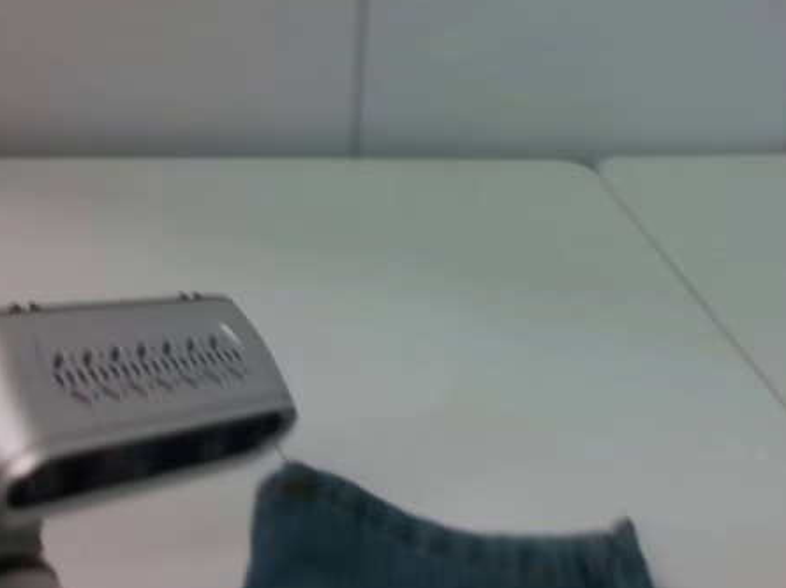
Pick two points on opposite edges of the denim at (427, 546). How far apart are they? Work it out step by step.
Actual span ~ 16.7 cm
Edge pixels: (252, 546), (638, 546)
Span in pixels = 638 - 252 = 386 px
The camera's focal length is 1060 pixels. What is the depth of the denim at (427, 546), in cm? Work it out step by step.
Distance from the camera = focal length * actual span / span in pixels = 1060 * 16.7 / 386 = 45.9 cm
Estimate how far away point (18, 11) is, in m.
0.704
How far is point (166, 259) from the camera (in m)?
0.661
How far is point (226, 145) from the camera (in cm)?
79.2
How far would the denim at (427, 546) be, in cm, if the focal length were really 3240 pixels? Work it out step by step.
Distance from the camera = focal length * actual span / span in pixels = 3240 * 16.7 / 386 = 140.2 cm
